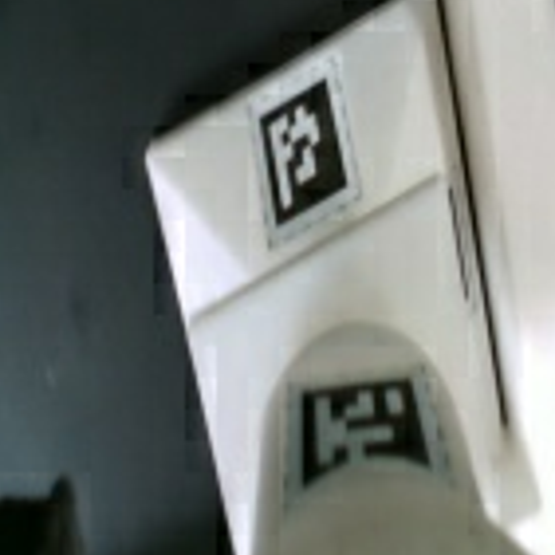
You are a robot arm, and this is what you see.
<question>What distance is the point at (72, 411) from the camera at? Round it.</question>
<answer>Approximately 0.20 m.</answer>
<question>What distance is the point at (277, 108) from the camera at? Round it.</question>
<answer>Approximately 0.17 m.</answer>
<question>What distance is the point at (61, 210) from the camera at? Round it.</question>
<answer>Approximately 0.19 m.</answer>
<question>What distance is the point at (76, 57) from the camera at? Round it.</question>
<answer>Approximately 0.18 m.</answer>
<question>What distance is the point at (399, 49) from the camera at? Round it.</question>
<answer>Approximately 0.17 m.</answer>
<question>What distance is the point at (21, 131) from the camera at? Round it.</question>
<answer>Approximately 0.18 m.</answer>
